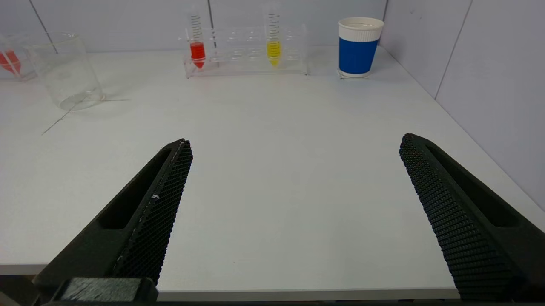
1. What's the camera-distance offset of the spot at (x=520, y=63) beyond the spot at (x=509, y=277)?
8.9 inches
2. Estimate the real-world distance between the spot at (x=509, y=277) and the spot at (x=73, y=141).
18.2 inches
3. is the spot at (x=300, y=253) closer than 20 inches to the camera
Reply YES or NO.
YES
